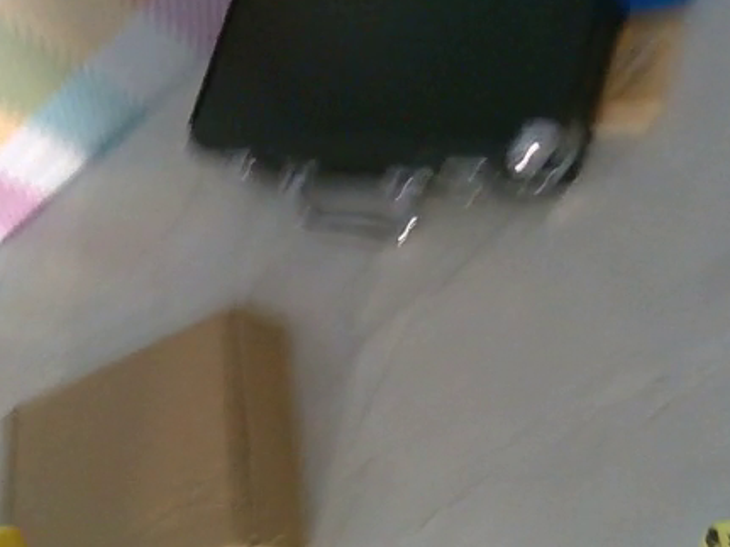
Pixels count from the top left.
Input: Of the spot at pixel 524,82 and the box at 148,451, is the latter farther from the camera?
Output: Yep.
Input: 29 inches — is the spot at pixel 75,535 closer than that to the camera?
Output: Yep.
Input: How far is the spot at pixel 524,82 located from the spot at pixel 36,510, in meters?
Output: 0.459 meters.
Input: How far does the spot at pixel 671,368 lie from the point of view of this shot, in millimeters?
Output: 322 millimeters.
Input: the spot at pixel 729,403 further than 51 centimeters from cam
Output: Nope.
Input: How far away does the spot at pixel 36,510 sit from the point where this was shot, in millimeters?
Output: 493 millimeters.
